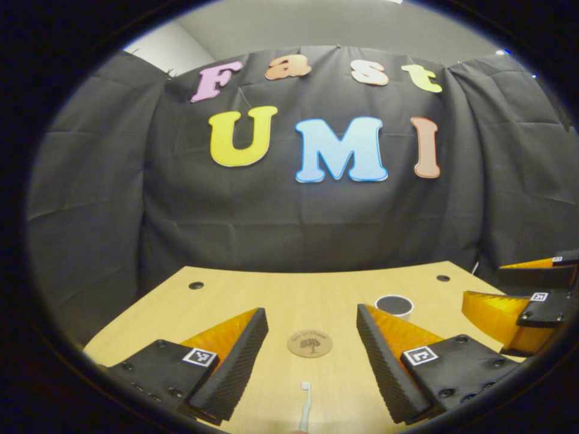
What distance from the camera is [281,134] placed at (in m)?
0.80

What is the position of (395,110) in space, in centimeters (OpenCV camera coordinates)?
(49.4, -59.6, 68.0)

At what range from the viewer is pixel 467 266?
2.407 ft

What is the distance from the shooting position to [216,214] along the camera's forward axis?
0.89 m

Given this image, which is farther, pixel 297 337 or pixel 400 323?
pixel 297 337

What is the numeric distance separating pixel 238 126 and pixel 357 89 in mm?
632

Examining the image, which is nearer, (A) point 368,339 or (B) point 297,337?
(A) point 368,339

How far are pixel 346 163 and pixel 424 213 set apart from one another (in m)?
0.47

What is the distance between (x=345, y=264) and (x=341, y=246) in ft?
0.36

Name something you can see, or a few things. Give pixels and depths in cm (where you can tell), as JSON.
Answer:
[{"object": "round wooden coaster", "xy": [310, 343], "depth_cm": 34.6}, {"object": "pale wooden desktop", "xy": [287, 295], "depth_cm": 57.5}, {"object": "white toothbrush", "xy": [306, 409]}]

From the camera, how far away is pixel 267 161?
829 mm

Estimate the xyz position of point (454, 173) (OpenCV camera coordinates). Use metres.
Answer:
(0.838, -0.262, 0.684)

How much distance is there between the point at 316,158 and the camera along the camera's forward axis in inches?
31.32

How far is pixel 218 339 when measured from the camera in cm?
9.3

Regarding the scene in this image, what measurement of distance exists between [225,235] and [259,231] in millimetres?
181

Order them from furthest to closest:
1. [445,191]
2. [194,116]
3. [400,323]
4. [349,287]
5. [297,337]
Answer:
[194,116]
[445,191]
[349,287]
[297,337]
[400,323]

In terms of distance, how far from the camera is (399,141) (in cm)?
70.8

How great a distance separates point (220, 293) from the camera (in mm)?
568
